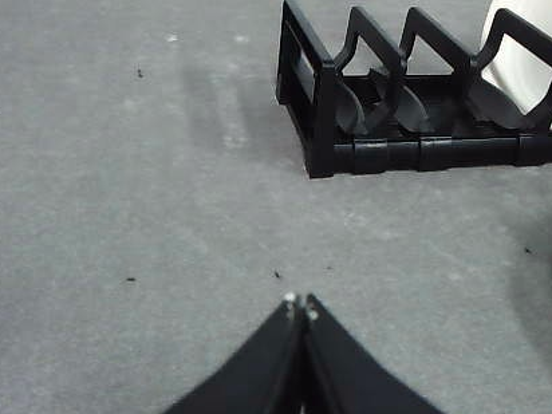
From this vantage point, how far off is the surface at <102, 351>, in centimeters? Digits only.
26.7
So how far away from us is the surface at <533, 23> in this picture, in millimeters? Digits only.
480
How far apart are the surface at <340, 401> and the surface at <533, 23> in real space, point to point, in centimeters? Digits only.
47.5
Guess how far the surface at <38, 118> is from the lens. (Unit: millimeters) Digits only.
423
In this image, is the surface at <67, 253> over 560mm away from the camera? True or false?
false
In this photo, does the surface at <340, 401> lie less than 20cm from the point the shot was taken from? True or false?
true
